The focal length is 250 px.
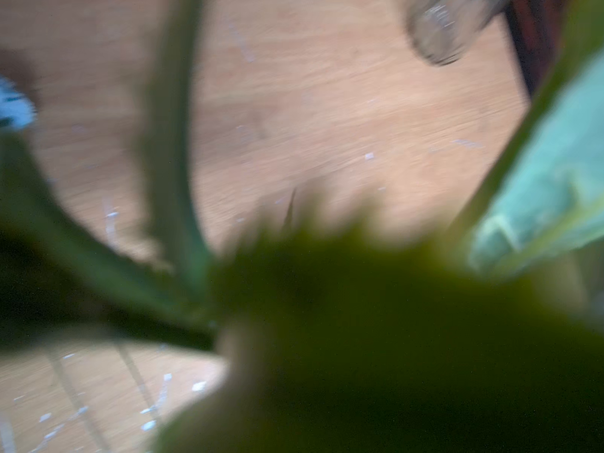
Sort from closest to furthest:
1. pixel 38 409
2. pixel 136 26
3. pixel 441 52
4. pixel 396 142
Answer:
1. pixel 38 409
2. pixel 136 26
3. pixel 396 142
4. pixel 441 52

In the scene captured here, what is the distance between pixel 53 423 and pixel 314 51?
44.3cm

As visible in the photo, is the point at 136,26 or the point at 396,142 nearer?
the point at 136,26

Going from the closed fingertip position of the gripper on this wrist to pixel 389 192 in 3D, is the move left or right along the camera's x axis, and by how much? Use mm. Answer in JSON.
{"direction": "right", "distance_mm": 111}

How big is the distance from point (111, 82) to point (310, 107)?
20.2 cm

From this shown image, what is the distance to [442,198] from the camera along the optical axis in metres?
0.36

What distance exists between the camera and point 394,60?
1.172 feet

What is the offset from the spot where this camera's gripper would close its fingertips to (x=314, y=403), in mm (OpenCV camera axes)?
(-10, -16, -40)

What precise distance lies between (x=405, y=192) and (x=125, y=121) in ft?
1.09

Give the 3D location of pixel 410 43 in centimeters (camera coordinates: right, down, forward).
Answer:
(16.5, -25.9, 36.6)

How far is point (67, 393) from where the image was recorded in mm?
251

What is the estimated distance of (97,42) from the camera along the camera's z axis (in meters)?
0.28

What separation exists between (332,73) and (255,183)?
173mm

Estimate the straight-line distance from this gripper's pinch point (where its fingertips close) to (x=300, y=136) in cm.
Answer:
27.2

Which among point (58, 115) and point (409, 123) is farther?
point (409, 123)

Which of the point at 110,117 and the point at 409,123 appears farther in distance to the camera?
the point at 409,123

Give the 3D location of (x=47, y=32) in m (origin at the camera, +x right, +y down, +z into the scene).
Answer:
(-0.231, -0.167, 0.269)

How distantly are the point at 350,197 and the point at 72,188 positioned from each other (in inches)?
11.07

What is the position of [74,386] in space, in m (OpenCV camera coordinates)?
(-0.199, 0.133, 0.252)

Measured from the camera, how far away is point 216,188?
0.956 feet

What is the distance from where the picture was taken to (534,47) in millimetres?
426

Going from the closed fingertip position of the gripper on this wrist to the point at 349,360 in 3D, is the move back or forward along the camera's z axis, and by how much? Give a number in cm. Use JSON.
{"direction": "back", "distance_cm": 3.7}

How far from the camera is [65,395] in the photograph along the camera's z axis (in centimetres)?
25.1

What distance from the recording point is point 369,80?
345 mm

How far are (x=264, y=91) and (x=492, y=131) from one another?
1.232 ft

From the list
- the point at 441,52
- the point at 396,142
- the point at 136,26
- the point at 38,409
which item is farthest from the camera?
the point at 441,52

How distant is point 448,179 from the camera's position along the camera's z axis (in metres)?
0.37
